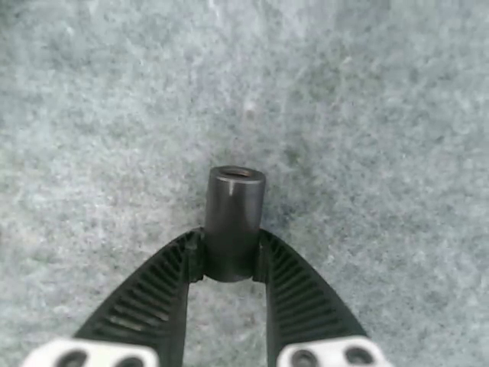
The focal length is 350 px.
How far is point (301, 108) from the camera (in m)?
0.121
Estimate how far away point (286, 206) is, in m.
0.127
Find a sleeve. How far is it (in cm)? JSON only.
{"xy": [234, 207], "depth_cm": 10.7}
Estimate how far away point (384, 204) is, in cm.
12.8
